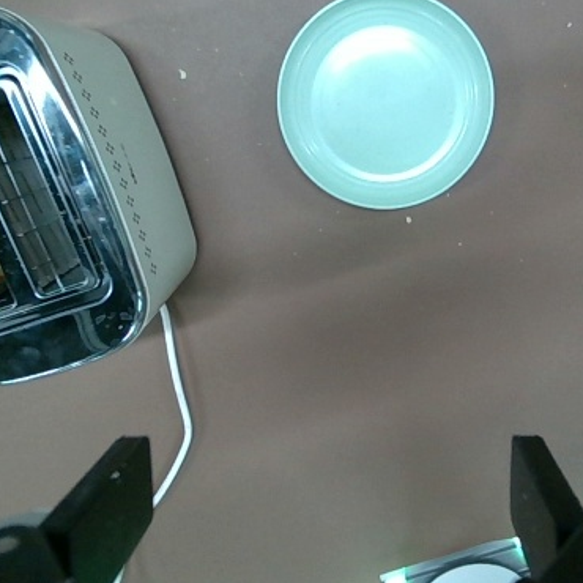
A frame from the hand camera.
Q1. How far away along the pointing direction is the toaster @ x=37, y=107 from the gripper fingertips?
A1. Close to 235mm.

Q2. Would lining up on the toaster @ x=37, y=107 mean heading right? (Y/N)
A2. N

